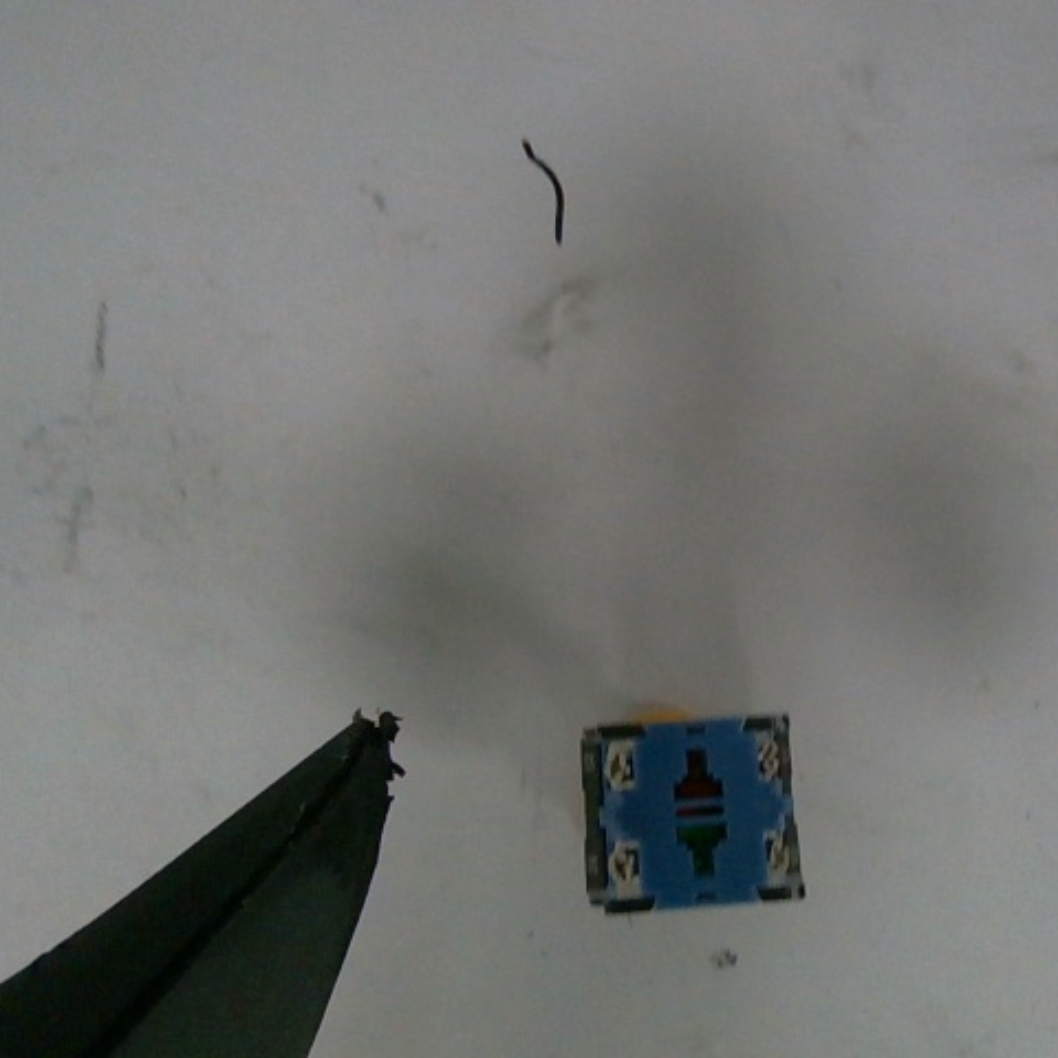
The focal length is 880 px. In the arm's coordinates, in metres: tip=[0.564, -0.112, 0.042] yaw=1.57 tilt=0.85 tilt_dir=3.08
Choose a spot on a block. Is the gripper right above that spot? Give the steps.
Block: at (691, 821)
Spot straight below the gripper: (688, 758)
Error right in the picture ≈ 0.000 m
Error up in the picture ≈ -0.009 m
Picture right, in the arm's axes = (cos(yaw), sin(yaw)) = (cos(1.57), sin(1.57)) = (0.001, 1.000)
Picture up, in the arm's axes = (-sin(yaw), cos(yaw)) = (-1.000, 0.001)
Move = error right · picture right + error up · picture up = 0.000 · (0.001, 1.000) + (-0.009) · (-1.000, 0.001) = (0.009, 0.000) m
Goal = tip + move = (0.564, -0.112) + (0.009, 0.000) = (0.573, -0.112) m
Length of the move = √(0.009² + 0.000²) = 0.009 m
Lined up (within 0.02 m)? 0.009 < 0.02, so yes
